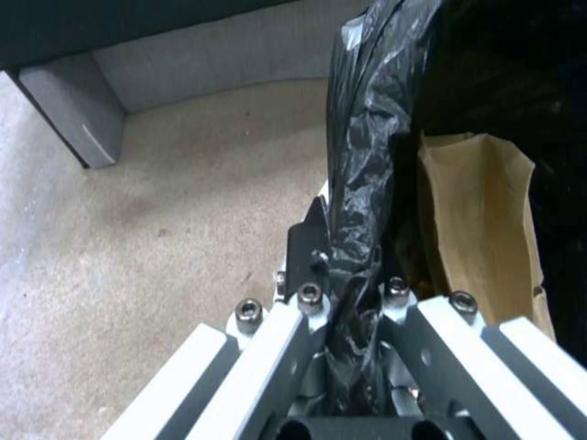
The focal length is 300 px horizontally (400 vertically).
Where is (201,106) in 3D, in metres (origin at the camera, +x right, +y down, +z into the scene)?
(-0.200, -0.193, 0.648)

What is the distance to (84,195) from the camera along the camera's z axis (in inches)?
22.62

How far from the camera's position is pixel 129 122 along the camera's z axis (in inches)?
25.51

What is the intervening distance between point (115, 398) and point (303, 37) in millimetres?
559

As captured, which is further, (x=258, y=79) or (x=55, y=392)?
(x=258, y=79)

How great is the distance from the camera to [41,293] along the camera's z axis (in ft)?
1.63

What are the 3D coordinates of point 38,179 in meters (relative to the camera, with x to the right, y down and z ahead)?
(-0.527, -0.067, 0.606)

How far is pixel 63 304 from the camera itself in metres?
0.48

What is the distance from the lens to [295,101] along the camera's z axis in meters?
0.62

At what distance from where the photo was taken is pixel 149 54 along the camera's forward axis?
0.58m

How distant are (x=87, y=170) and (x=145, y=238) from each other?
0.681 ft

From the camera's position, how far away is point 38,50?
0.41 meters

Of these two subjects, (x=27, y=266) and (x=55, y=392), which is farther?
(x=27, y=266)

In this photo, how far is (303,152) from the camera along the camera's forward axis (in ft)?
1.84

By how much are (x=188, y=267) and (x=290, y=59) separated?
373 millimetres

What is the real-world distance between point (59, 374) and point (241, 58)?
1.704 feet

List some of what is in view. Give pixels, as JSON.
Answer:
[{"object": "brown paper bag", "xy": [483, 220]}]

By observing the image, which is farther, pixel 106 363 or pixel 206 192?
pixel 206 192
